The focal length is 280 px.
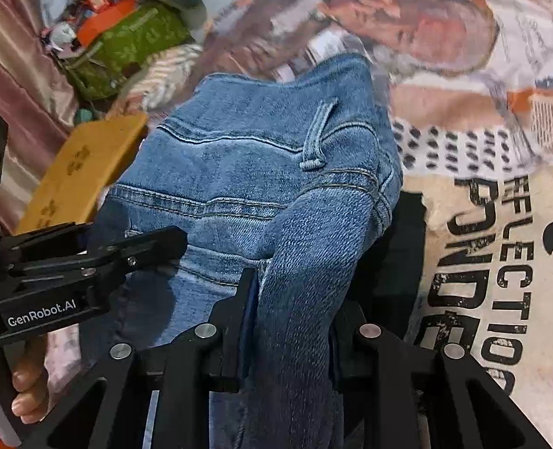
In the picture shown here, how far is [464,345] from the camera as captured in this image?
0.100 metres

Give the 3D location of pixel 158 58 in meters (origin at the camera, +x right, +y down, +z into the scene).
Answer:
(-0.336, -0.458, 0.627)

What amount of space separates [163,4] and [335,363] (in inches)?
59.14

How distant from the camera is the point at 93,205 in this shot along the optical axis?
0.372m

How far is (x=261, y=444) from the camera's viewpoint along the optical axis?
7.4 centimetres

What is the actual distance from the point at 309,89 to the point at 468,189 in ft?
0.453

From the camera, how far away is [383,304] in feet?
0.495

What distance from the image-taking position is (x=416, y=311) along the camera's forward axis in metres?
0.143

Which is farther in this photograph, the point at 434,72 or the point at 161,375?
the point at 434,72

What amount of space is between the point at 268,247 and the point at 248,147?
5.7cm

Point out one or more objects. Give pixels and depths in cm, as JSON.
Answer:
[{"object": "bedspread", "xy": [517, 227], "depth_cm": 11.8}]

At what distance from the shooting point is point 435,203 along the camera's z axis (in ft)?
0.604

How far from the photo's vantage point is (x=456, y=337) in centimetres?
10.8

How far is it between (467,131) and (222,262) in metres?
0.227

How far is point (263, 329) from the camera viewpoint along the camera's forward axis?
3.60 inches

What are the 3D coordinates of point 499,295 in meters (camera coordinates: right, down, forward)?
(0.111, 0.037, 0.103)

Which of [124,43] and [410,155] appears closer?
[410,155]
